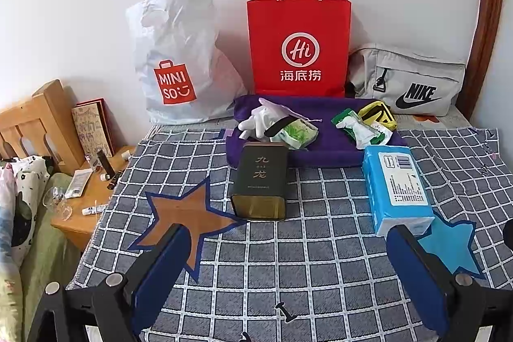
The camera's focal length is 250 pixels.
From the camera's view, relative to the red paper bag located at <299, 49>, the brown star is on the left.
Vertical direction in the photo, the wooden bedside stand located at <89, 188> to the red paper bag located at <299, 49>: up.
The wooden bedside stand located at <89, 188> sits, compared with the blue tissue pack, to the left in the photo.
